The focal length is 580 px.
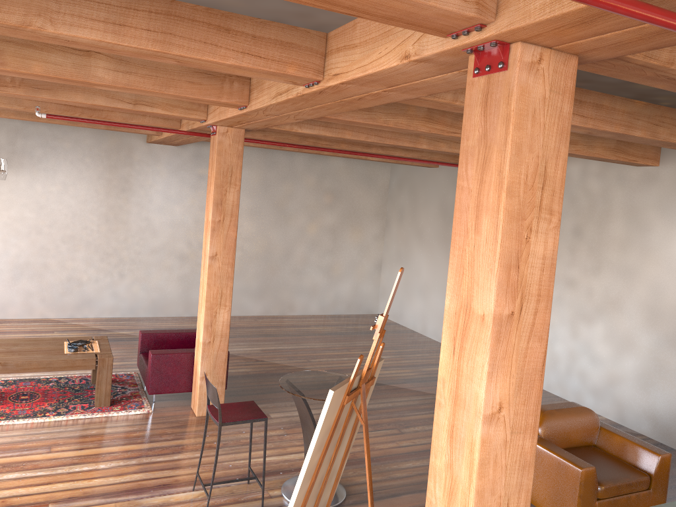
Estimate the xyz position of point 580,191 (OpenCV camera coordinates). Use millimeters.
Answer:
(3240, -463, 7811)

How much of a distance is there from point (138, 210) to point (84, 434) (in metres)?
5.30

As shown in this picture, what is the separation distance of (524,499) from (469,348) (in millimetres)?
638

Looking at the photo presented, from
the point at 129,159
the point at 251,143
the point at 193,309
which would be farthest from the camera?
the point at 193,309

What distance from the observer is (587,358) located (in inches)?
298

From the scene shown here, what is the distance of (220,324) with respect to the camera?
6.23 metres

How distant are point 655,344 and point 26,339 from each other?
7169 millimetres

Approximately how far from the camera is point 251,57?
10.3ft

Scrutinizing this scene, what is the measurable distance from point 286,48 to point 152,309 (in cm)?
825

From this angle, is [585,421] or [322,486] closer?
[322,486]

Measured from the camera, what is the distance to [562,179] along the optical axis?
2.22 metres

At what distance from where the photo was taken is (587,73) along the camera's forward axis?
12.3 ft

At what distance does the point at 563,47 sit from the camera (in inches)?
83.1

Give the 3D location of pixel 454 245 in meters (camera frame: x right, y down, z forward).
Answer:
(0.47, 0.08, 2.35)

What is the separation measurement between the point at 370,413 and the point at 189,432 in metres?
2.07

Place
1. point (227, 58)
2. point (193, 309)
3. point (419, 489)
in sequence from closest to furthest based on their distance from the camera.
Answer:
1. point (227, 58)
2. point (419, 489)
3. point (193, 309)

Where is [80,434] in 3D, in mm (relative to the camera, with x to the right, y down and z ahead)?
(-2448, 1977, 5553)

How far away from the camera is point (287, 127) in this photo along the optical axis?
250 inches

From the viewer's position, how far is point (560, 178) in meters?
2.21

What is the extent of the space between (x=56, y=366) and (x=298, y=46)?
452 cm

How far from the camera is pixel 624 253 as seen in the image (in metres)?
7.17

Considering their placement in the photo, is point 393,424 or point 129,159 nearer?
point 393,424

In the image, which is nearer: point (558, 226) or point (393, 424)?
point (558, 226)
